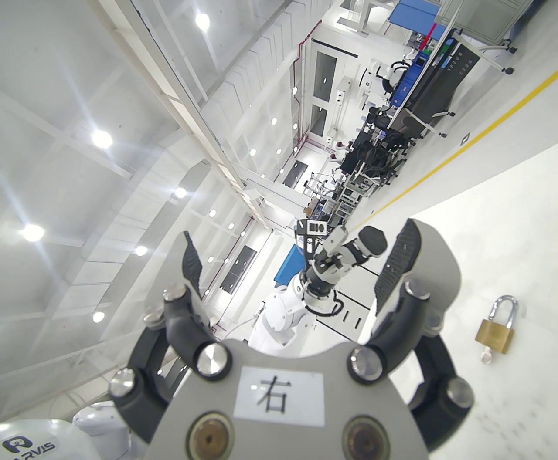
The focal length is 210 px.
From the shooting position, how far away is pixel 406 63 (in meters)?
2.88

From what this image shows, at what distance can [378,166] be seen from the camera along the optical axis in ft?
13.80

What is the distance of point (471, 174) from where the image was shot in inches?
65.68

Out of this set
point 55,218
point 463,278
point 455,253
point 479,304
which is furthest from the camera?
point 55,218

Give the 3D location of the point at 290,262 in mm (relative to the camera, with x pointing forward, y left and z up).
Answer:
(2463, -129, -531)

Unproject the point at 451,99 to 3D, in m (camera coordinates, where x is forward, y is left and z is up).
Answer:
(2.921, -2.560, 1.753)

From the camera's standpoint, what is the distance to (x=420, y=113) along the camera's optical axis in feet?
8.54

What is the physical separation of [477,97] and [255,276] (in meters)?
6.20

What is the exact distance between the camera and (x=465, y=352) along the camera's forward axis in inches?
11.04

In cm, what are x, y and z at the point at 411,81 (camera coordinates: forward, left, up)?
(225.8, -149.9, 154.3)

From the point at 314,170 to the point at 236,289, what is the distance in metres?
4.43

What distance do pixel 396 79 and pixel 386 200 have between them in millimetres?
1986

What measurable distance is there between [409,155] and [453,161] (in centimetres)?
201.2

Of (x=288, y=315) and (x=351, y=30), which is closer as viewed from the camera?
(x=288, y=315)

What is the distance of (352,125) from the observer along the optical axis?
6.15 meters

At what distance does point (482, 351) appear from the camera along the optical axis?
0.26 metres

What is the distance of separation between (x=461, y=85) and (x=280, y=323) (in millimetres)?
4104

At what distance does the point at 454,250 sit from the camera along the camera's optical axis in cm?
41.5

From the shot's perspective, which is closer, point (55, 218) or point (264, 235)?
point (55, 218)

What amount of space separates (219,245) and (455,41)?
256.10 inches

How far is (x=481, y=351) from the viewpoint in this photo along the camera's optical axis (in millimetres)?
256

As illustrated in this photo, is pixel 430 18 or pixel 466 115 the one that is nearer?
pixel 466 115

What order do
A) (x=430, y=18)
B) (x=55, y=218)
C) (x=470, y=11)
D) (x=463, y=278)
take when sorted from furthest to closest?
(x=430, y=18), (x=55, y=218), (x=470, y=11), (x=463, y=278)
